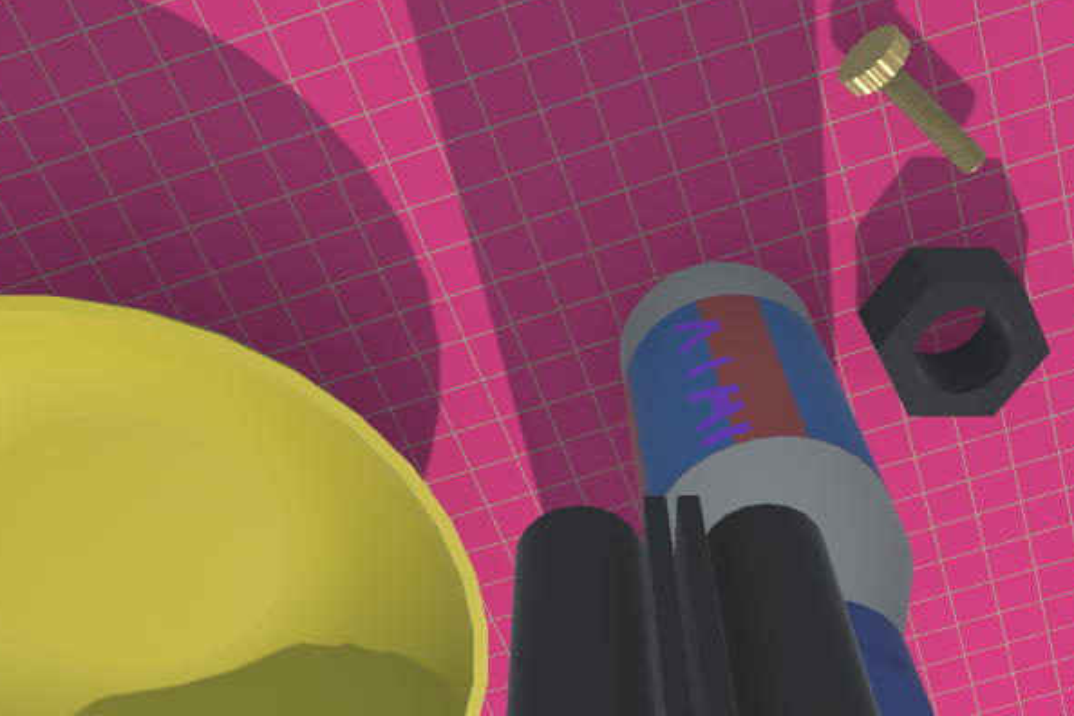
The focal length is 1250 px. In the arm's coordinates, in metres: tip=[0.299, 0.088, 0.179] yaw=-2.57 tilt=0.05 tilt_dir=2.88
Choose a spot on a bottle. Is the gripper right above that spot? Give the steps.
Bottle: pixel (769, 436)
Where the gripper would land: (591, 104)
Error right in the picture ~ 0.026 m
Error up in the picture ~ -0.036 m
Picture right, in the arm's axes = (cos(yaw), sin(yaw)) = (cos(-2.57), sin(-2.57)) = (-0.841, -0.541)
Picture up, in the arm's axes = (-sin(yaw), cos(yaw)) = (0.541, -0.841)
Move = error right * picture right + error up * picture up = 0.026 * (-0.841, -0.541) + (-0.036) * (0.541, -0.841) = (-0.041, 0.016) m
New position = tip + move = (0.299, 0.088) + (-0.041, 0.016) = (0.258, 0.104) m
Distance to move = sqrt((-0.041)**2 + 0.016**2) = 0.044 m
Lined up (within 0.02 m)? 0.044 >= 0.02, so no
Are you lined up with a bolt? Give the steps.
Bolt: pixel (899, 85)
Where the gripper would land: (591, 104)
Error right in the picture ~ 0.059 m
Error up in the picture ~ 0.006 m
Picture right, in the arm's axes = (cos(yaw), sin(yaw)) = (cos(-2.57), sin(-2.57)) = (-0.841, -0.541)
Picture up, in the arm's axes = (-sin(yaw), cos(yaw)) = (0.541, -0.841)
Move = error right * picture right + error up * picture up = 0.059 * (-0.841, -0.541) + 0.006 * (0.541, -0.841) = (-0.046, -0.037) m
New position = tip + move = (0.299, 0.088) + (-0.046, -0.037) = (0.253, 0.051) m
Distance to move = sqrt((-0.046)**2 + (-0.037)**2) = 0.059 m
Lined up (within 0.02 m)? 0.059 >= 0.02, so no
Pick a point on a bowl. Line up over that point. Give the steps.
Bowl: pixel (123, 527)
Where the gripper would land: (591, 104)
Error right in the picture ~ -0.106 m
Error up in the picture ~ -0.097 m
Picture right, in the arm's axes = (cos(yaw), sin(yaw)) = (cos(-2.57), sin(-2.57)) = (-0.841, -0.541)
Picture up, in the arm's axes = (-sin(yaw), cos(yaw)) = (0.541, -0.841)
Move = error right * picture right + error up * picture up = -0.106 * (-0.841, -0.541) + (-0.097) * (0.541, -0.841) = (0.037, 0.139) m
New position = tip + move = (0.299, 0.088) + (0.037, 0.139) = (0.336, 0.227) m
Distance to move = sqrt(0.037**2 + 0.139**2) = 0.144 m
Lined up before moving (within 0.02 m)? 0.144 >= 0.02, so no
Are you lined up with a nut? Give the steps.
Nut: pixel (971, 362)
Where the gripper would land: (591, 104)
Error right in the picture ~ 0.082 m
Error up in the picture ~ -0.057 m
Picture right, in the arm's axes = (cos(yaw), sin(yaw)) = (cos(-2.57), sin(-2.57)) = (-0.841, -0.541)
Picture up, in the arm's axes = (-sin(yaw), cos(yaw)) = (0.541, -0.841)
Move = error right * picture right + error up * picture up = 0.082 * (-0.841, -0.541) + (-0.057) * (0.541, -0.841) = (-0.100, 0.004) m
New position = tip + move = (0.299, 0.088) + (-0.100, 0.004) = (0.199, 0.092) m
Distance to move = sqrt((-0.100)**2 + 0.004**2) = 0.100 m
Lined up (within 0.02 m)? 0.100 >= 0.02, so no
